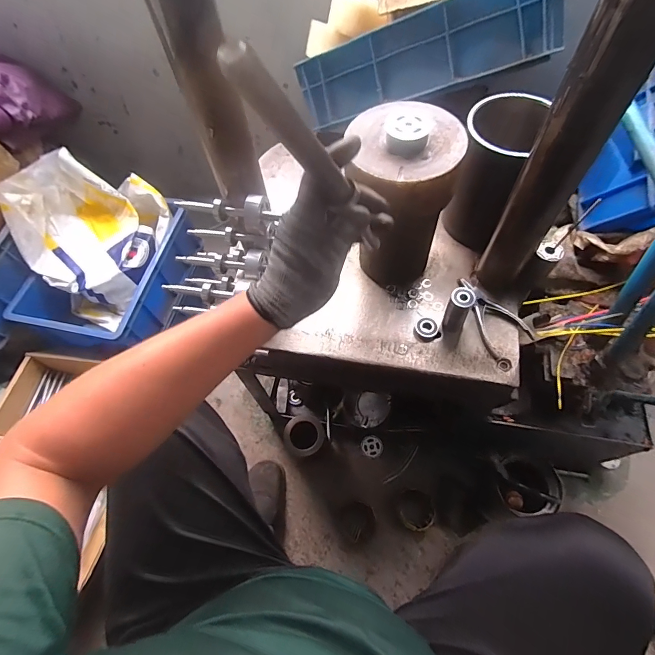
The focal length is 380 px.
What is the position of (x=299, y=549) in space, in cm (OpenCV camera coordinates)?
(-6.1, 48.6, 83.9)

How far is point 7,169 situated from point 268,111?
944 millimetres

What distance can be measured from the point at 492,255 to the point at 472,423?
0.44m

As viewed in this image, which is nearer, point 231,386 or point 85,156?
point 231,386

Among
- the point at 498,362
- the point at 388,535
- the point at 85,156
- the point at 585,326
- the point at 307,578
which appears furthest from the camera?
the point at 85,156

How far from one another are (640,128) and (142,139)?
4.249ft

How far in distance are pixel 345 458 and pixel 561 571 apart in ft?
1.76

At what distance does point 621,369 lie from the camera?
62.3 cm

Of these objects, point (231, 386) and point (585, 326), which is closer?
point (585, 326)

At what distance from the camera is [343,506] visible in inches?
34.52

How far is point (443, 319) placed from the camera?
1.900ft

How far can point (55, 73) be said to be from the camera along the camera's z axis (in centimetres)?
106.6

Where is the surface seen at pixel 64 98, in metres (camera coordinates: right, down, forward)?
(-0.778, -0.677, 1.136)

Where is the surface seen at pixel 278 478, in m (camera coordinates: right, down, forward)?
(-0.114, 0.350, 0.891)

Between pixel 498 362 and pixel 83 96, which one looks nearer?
pixel 498 362

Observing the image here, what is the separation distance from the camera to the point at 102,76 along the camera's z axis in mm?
1066

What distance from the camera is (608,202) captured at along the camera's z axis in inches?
27.53

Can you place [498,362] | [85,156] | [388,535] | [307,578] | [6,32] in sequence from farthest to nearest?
1. [85,156]
2. [6,32]
3. [388,535]
4. [498,362]
5. [307,578]

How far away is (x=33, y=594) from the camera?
24.8 centimetres

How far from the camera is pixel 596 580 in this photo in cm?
41.7

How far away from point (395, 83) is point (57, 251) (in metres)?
0.83

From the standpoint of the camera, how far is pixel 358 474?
897 mm

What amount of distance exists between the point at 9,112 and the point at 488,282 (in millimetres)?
1115
